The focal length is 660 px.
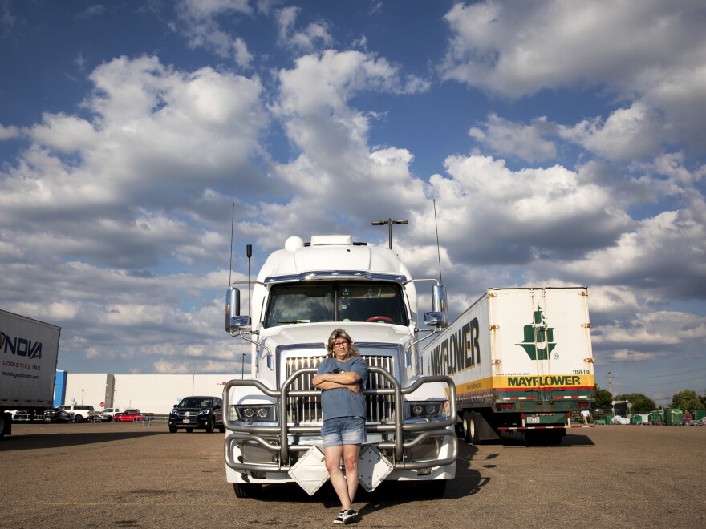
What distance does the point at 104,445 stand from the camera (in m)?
19.0

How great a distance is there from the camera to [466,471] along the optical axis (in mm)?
10500

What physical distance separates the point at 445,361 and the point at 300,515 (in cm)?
1768

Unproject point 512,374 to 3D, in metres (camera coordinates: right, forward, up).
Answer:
(3.92, 16.27, -2.72)

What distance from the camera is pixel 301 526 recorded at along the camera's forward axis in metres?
5.88

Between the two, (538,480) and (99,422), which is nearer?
(538,480)

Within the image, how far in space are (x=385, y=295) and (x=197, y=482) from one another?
376 centimetres

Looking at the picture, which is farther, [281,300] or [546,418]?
[546,418]

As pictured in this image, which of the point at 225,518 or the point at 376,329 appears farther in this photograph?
the point at 376,329

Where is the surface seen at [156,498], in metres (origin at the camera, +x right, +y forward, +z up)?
(-2.27, 7.60, -2.70)

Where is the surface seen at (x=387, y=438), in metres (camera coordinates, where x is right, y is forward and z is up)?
(0.35, 6.67, -1.76)

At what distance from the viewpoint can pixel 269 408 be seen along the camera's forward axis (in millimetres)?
6914

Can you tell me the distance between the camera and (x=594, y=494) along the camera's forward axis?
777 centimetres

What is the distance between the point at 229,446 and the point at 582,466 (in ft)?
23.5

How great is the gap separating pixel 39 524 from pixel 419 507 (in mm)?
3635

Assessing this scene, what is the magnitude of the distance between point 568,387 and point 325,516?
443 inches

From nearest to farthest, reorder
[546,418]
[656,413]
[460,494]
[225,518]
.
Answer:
[225,518]
[460,494]
[546,418]
[656,413]

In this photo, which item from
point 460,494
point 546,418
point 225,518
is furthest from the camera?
point 546,418

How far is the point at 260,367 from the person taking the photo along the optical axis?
8.10 metres

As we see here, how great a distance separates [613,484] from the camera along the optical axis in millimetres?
8727

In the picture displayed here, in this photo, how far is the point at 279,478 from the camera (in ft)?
22.2

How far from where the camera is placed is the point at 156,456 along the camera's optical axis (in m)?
14.5

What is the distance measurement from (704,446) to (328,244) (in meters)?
12.9
